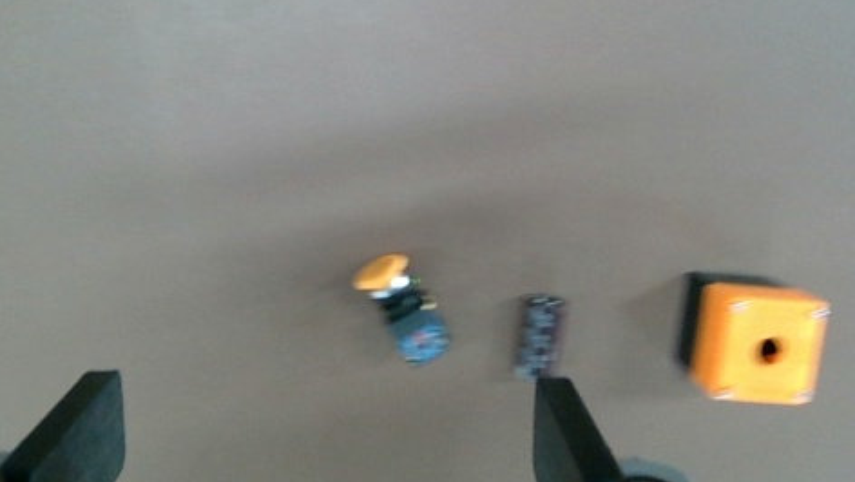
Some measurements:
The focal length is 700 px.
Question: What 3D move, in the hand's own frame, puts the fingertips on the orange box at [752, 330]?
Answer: 28.0 centimeters to the right / 11.6 centimeters down / 32.1 centimeters forward

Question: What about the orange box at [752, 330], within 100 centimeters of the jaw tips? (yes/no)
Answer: yes

